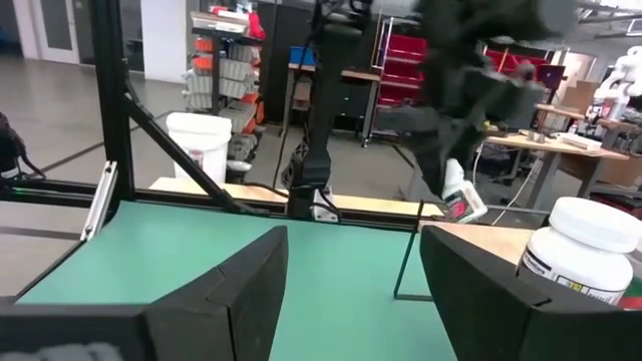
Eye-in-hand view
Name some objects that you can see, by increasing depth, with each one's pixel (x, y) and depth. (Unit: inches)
- white pill bottle: [584, 248]; 8.8 in
- wooden board: [509, 244]; 17.4 in
- wooden board: [240, 192]; 30.9 in
- white plastic bucket: [205, 138]; 90.9 in
- wooden board: [514, 140]; 96.4 in
- wooden workbench: [557, 151]; 113.6 in
- cardboard box: [580, 97]; 126.2 in
- red storage bin: [403, 48]; 163.2 in

